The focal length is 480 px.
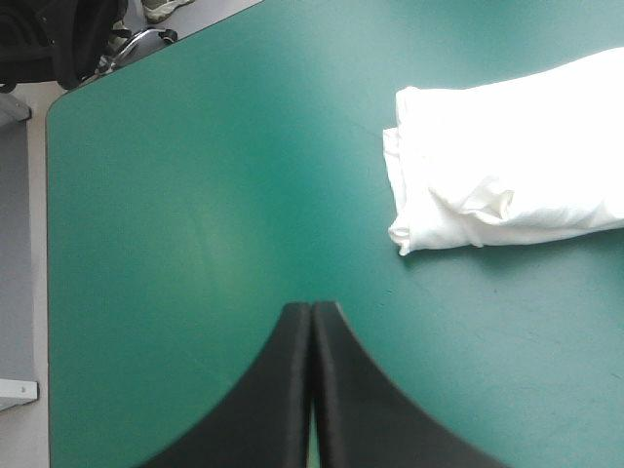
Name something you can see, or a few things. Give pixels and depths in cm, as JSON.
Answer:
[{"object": "T-shirt", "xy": [507, 166], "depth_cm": 42.3}]

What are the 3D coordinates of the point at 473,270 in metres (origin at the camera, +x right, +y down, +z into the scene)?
(0.144, 0.053, 0.422)

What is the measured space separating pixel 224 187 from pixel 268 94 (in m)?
0.13

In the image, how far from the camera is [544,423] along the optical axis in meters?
0.36

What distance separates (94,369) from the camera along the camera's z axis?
19.82 inches

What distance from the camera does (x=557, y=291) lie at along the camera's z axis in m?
0.40

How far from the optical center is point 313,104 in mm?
552

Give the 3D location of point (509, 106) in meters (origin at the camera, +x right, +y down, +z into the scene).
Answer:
(0.193, -0.099, 0.467)

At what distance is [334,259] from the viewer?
0.47 m

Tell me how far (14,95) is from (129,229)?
1981mm

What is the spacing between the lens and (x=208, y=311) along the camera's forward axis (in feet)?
1.60

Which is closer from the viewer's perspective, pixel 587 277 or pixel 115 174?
pixel 587 277

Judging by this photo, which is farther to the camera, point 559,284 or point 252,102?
point 252,102

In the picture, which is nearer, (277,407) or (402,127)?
(277,407)

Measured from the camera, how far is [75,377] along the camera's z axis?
1.660 ft

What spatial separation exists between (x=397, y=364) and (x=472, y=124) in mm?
235

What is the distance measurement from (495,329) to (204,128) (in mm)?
394

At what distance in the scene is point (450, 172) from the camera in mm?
441
